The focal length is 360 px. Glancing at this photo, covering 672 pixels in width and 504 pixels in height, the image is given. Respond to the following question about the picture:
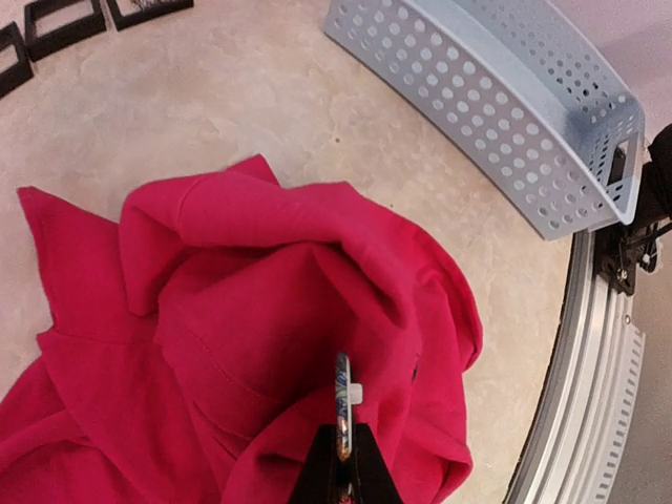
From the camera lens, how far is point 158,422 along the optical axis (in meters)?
0.150

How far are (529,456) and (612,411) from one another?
11.9 cm

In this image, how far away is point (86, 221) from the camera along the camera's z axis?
0.168 meters

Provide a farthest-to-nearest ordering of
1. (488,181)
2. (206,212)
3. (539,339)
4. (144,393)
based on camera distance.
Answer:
1. (488,181)
2. (539,339)
3. (144,393)
4. (206,212)

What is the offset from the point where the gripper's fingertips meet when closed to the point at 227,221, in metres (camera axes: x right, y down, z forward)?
(-0.036, -0.062, 0.025)

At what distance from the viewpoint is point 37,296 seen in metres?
0.167

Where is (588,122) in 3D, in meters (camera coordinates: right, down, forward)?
(0.295, -0.147, 0.340)

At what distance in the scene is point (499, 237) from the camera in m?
0.269

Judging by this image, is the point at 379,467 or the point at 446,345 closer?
the point at 379,467

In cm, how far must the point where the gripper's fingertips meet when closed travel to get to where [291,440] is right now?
2.5

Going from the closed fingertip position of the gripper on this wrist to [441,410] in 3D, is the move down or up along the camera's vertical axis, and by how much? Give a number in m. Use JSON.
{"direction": "down", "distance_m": 0.036}

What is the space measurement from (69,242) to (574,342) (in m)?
0.372

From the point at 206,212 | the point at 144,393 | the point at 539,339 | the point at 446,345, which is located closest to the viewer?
the point at 206,212

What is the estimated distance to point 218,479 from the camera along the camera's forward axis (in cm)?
14.5

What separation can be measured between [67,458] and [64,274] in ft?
0.339

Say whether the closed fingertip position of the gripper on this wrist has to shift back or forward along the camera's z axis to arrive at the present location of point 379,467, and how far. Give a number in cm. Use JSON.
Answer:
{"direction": "back", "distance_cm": 2.1}

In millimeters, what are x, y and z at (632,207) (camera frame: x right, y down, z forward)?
(224, -31, 212)

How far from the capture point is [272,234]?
0.119 m

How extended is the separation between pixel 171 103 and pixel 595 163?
0.382 meters

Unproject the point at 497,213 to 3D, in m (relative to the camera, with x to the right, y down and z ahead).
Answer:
(0.130, -0.028, 0.275)

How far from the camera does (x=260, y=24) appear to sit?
265 mm

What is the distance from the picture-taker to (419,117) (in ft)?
0.917

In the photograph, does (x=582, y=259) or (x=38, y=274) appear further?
(x=582, y=259)

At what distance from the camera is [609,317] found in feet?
0.932

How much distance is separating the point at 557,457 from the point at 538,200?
212 millimetres

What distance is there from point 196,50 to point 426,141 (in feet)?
0.636

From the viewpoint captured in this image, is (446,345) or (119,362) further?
(446,345)
